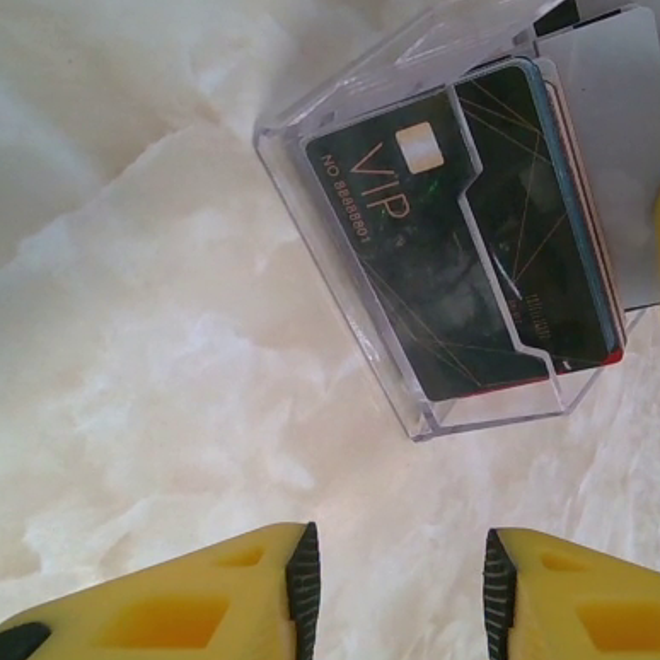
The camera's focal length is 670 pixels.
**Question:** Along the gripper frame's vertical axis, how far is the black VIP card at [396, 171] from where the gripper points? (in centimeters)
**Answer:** Go 3 cm up.

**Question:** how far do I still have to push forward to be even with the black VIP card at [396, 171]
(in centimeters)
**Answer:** Estimated 8 cm.

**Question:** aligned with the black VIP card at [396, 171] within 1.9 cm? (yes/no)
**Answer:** no

